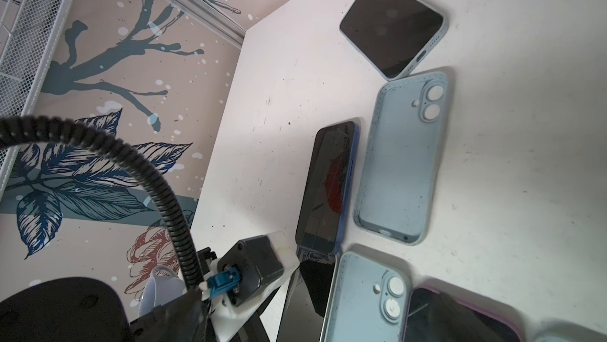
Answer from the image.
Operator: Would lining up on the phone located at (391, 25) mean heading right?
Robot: yep
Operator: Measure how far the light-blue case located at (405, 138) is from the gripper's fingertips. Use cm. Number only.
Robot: 18.1
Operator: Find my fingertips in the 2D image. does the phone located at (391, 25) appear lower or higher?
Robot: higher
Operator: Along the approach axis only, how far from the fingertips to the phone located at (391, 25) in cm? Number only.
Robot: 24.6
